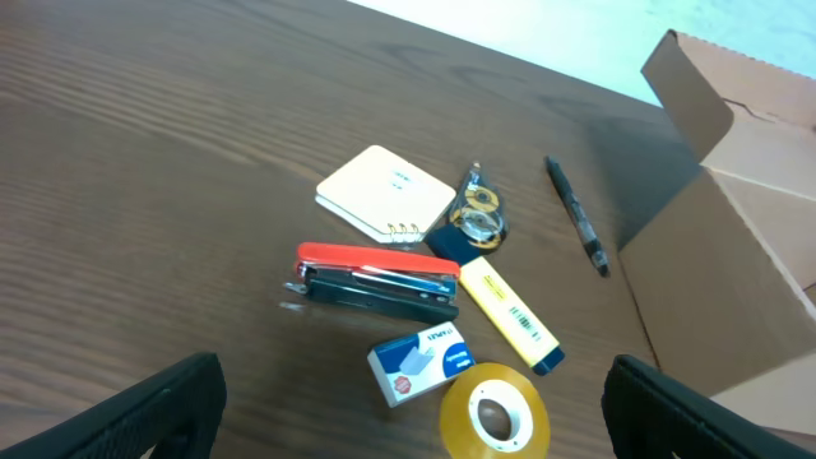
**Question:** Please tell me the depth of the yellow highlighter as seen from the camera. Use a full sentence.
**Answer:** From the lens, the yellow highlighter is about 25.8 cm away.

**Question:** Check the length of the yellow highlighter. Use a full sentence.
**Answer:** The estimated length of the yellow highlighter is 11.4 cm.

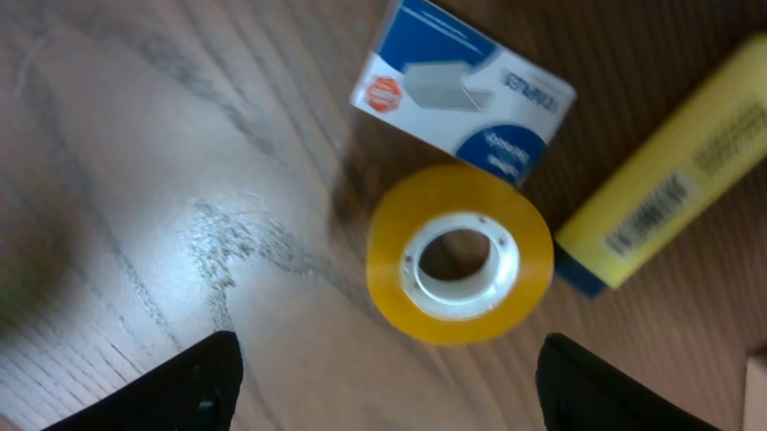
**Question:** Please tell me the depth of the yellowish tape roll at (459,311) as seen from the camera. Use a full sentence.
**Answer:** From the lens, the yellowish tape roll at (459,311) is about 11.9 cm away.

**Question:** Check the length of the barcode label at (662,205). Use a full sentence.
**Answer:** The estimated length of the barcode label at (662,205) is 2.7 cm.

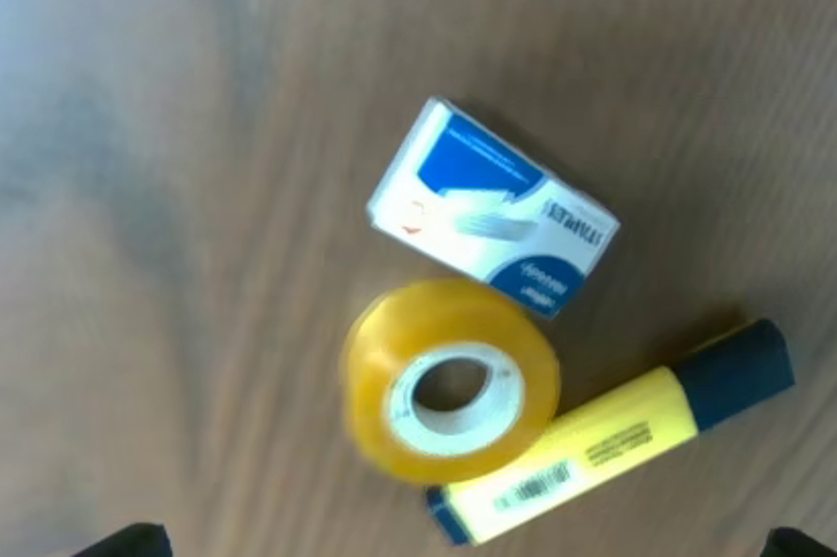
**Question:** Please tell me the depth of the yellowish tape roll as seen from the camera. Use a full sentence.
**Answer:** From the lens, the yellowish tape roll is about 16.1 cm away.

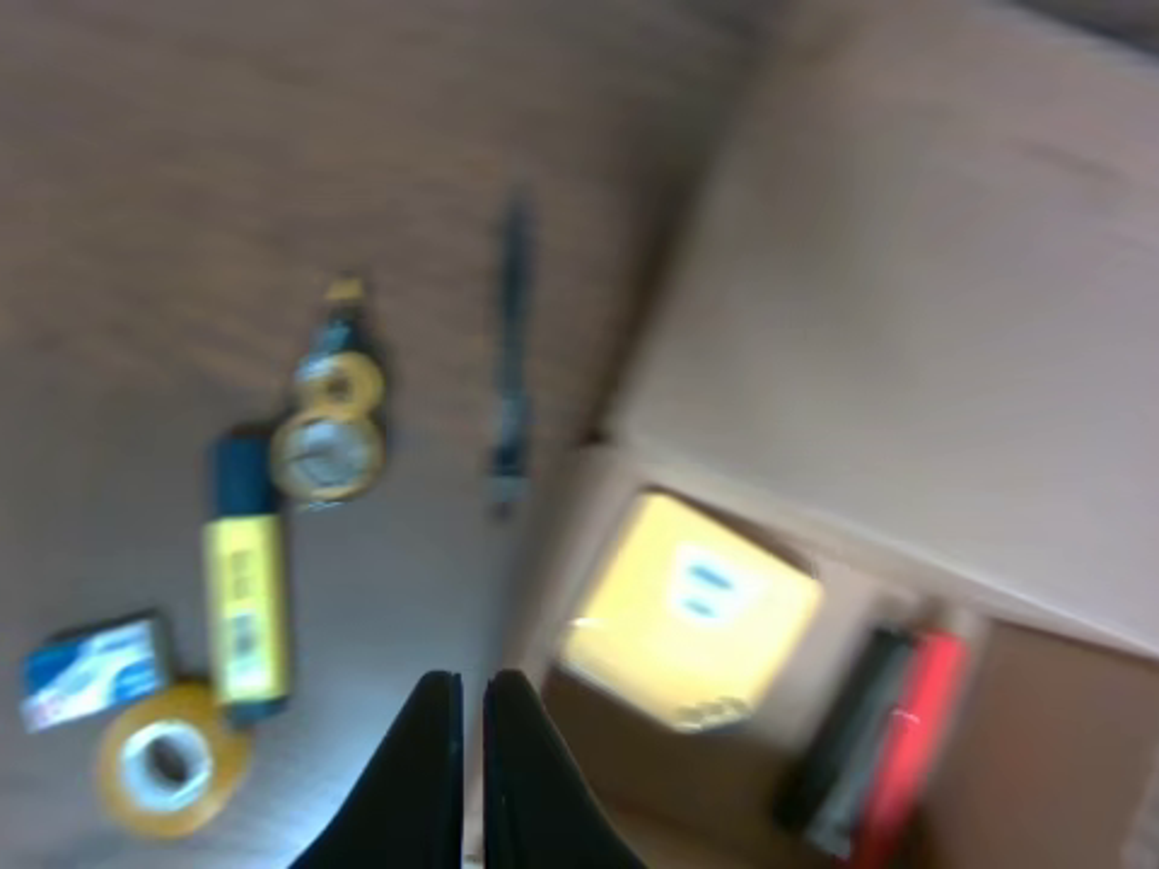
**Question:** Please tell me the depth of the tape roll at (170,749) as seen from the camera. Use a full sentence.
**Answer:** From the lens, the tape roll at (170,749) is about 31.7 cm away.

